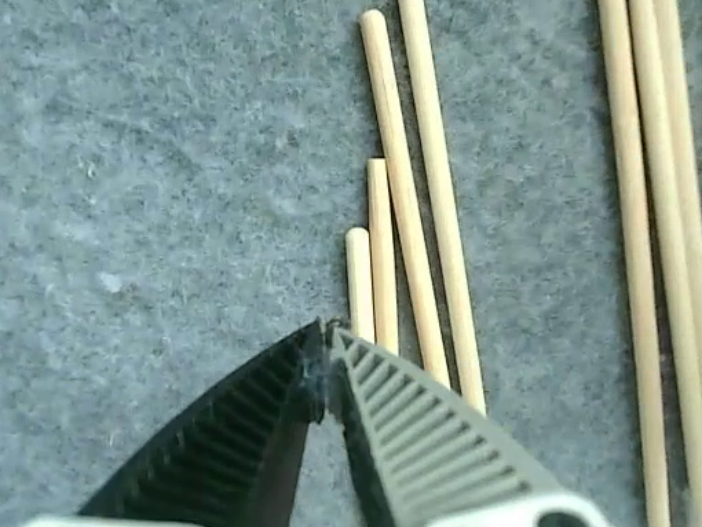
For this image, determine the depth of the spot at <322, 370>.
about 111 millimetres

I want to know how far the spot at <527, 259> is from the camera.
about 155 millimetres

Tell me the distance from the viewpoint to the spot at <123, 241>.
about 145 millimetres

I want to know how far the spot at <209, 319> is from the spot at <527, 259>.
about 80 millimetres

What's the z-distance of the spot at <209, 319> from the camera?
about 151 millimetres

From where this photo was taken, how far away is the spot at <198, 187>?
about 144 millimetres

